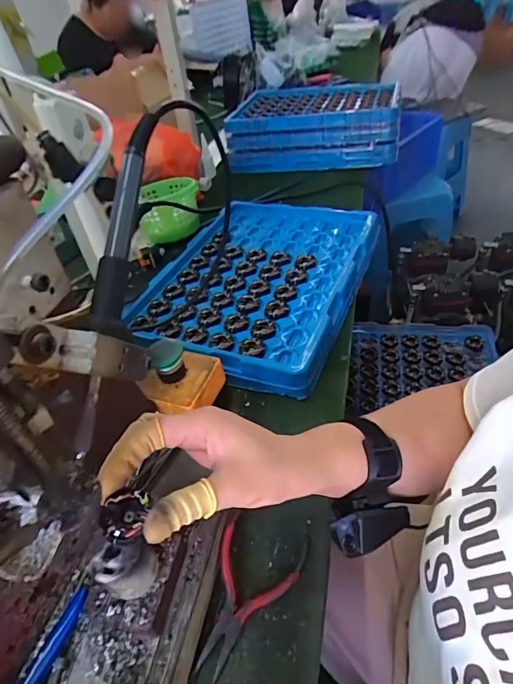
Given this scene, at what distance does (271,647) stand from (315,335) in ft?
0.965

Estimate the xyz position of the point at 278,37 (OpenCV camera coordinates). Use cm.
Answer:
(10.9, -151.1, 211.3)

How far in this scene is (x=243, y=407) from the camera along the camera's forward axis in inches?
19.00

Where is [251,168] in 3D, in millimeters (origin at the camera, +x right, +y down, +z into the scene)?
(-11, -395, 972)

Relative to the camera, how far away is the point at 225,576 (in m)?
0.329

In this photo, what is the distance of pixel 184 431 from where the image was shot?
0.876 ft

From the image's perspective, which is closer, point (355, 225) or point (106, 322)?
point (106, 322)

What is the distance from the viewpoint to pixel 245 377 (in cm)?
48.8

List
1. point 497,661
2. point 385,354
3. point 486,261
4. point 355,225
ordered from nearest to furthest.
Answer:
point 497,661, point 355,225, point 385,354, point 486,261

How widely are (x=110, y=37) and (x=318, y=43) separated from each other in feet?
3.374

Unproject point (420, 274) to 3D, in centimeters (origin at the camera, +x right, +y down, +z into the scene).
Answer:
(39.9, -16.4, 103.6)

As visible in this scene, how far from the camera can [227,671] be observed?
0.306 metres

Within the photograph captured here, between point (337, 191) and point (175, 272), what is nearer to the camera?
point (175, 272)

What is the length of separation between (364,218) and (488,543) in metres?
0.539

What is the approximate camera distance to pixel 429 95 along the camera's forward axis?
1.868m

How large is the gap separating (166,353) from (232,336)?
0.414 feet

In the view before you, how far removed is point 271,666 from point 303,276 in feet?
1.451

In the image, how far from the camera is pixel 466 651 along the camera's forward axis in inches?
9.66

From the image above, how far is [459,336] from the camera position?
2.637 feet

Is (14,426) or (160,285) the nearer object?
(14,426)

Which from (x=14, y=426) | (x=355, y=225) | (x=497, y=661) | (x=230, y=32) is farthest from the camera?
(x=230, y=32)

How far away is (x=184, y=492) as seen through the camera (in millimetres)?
249

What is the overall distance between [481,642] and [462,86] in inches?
90.95
